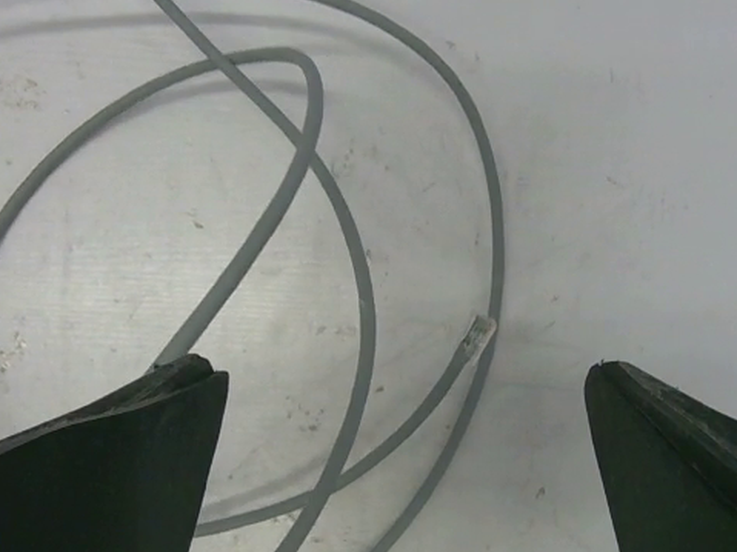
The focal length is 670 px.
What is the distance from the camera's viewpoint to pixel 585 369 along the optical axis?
1.213ft

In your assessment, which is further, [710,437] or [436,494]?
[436,494]

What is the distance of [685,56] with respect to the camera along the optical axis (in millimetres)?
384

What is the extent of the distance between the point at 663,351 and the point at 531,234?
0.10 m

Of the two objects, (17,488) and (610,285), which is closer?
(17,488)

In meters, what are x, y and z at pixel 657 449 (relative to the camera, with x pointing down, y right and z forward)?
(0.028, 0.047, 0.104)

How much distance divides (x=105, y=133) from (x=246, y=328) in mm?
130

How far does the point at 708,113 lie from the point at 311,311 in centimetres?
26.0

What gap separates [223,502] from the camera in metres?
0.36

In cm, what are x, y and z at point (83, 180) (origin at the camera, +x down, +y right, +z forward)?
(-5.1, -15.1, 36.8)

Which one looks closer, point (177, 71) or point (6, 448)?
point (6, 448)

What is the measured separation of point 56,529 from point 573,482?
1.089ft

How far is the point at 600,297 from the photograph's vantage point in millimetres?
373

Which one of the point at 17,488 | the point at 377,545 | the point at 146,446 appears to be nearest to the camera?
the point at 17,488

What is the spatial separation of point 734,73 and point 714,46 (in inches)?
0.78

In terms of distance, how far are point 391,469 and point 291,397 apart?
67 millimetres

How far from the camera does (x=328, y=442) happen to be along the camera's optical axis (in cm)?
36.3

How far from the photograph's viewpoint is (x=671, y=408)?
103 mm

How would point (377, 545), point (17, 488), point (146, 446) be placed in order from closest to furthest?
point (17, 488) → point (146, 446) → point (377, 545)

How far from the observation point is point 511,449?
365 mm

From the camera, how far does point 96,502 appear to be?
93 millimetres

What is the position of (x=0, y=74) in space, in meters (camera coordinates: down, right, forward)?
(-0.108, -0.195, 0.370)

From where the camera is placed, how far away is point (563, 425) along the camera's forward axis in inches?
14.45
